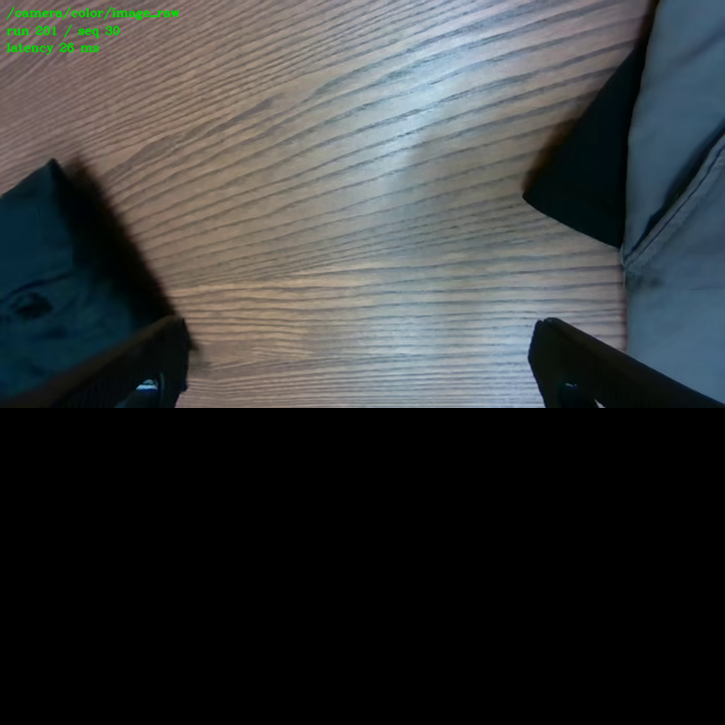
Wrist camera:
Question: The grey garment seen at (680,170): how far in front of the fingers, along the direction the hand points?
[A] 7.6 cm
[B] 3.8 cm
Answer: A

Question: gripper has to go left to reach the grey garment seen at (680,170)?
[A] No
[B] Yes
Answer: A

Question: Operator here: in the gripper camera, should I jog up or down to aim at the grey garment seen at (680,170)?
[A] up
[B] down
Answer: A

